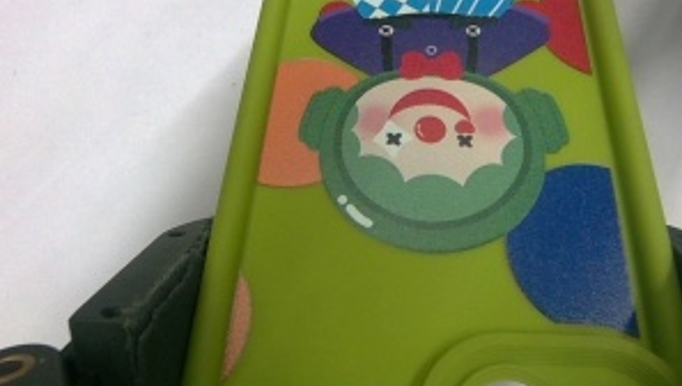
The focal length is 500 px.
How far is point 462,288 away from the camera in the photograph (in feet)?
0.231

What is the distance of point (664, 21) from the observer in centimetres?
18.7

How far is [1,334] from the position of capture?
15.3 centimetres

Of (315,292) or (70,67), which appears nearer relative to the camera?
(315,292)

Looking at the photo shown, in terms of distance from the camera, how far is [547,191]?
0.250 feet

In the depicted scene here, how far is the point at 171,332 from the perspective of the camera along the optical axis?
6.7cm

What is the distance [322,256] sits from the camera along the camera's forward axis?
7.5cm

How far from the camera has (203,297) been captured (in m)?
0.074

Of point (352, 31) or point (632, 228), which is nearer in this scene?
point (632, 228)

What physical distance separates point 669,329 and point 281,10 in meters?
0.087

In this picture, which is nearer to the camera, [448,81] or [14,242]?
[448,81]

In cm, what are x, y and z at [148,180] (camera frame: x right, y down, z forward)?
(-6.4, -0.4, 17.1)

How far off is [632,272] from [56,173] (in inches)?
6.86

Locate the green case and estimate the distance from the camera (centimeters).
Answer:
[430,249], 7.4 centimeters

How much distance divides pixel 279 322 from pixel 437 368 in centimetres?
2.3

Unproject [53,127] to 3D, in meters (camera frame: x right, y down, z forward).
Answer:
(-0.099, -0.023, 0.181)

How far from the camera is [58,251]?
0.535ft
